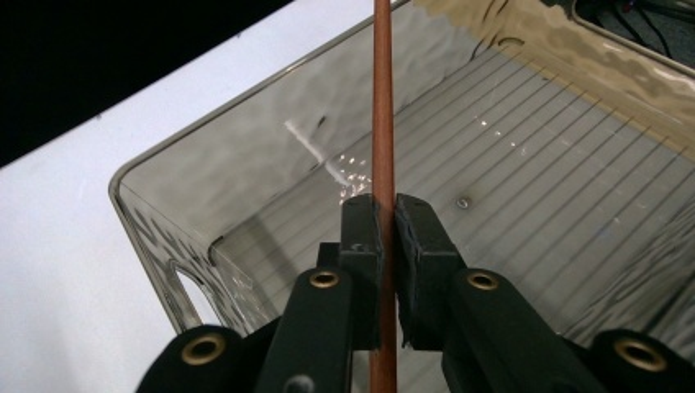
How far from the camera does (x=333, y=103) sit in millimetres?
190

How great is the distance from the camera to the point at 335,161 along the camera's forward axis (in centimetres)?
21.9

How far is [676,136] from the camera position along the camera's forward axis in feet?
0.653

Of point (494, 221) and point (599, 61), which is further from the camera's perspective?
point (599, 61)

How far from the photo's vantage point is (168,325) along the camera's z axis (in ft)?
0.604

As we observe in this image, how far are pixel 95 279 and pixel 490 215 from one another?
0.223 m

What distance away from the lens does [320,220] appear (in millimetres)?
201

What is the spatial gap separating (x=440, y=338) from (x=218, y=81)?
0.257 meters

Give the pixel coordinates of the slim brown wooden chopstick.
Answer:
(382,99)

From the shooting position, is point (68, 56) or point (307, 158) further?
point (68, 56)

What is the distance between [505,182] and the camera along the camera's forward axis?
198 mm

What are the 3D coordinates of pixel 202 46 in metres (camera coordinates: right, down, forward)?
(-0.134, -0.139, 0.328)

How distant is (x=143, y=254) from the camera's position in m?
0.118

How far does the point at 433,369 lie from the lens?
0.519 ft

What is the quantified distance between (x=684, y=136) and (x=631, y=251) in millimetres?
82

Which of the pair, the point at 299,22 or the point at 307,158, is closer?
the point at 307,158

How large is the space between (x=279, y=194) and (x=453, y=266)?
15.2cm

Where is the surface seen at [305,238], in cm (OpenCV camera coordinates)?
(-2.3, 2.3, 19.7)
